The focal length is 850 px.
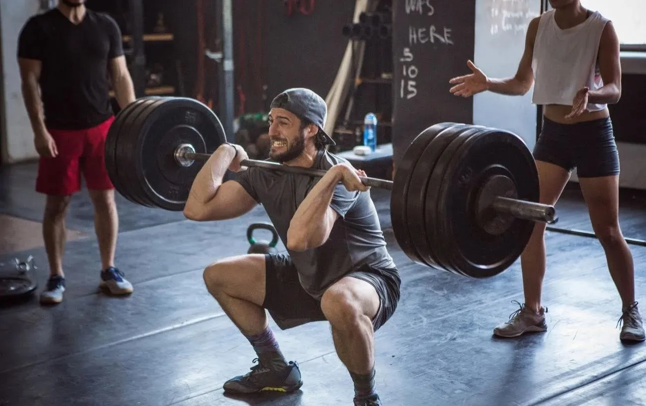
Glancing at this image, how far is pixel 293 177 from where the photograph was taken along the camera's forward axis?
2.45 meters

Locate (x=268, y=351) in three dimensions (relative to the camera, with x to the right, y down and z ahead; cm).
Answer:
(-16, 45, 256)

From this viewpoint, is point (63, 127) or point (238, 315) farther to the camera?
point (63, 127)

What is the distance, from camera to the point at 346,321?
2184mm

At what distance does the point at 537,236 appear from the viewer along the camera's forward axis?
9.55 feet

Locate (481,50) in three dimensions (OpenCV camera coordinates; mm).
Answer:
(901, -866, 4816)

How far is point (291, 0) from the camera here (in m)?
7.15

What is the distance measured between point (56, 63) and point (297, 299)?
5.46 feet

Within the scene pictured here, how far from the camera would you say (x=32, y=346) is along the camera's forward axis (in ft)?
9.84

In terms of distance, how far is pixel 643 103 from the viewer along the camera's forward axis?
5.42 metres

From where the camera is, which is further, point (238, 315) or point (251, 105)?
point (251, 105)

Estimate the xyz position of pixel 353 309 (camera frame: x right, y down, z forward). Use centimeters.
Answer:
(8, 28, 219)

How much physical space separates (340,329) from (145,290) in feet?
5.43

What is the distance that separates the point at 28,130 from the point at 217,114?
1578 millimetres

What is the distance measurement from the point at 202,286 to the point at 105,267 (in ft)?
1.38

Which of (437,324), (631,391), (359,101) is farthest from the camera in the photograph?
(359,101)

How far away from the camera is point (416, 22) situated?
5.05 metres

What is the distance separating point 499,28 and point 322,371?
285 cm

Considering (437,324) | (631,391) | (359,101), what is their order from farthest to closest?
1. (359,101)
2. (437,324)
3. (631,391)

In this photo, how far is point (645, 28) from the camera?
5.43m

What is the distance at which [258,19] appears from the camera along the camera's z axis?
7.53 meters

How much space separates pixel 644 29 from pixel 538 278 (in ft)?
10.2

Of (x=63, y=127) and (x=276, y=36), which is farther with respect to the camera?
(x=276, y=36)
